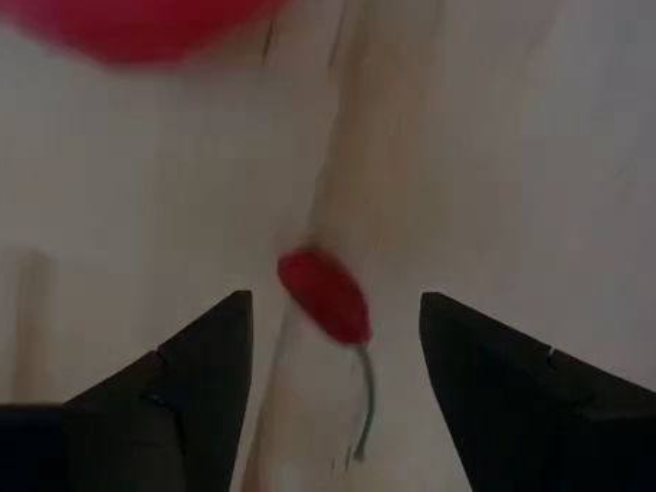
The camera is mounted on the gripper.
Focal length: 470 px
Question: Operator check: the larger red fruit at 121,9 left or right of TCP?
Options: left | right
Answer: left

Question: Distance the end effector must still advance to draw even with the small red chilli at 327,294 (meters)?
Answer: 0.019m.

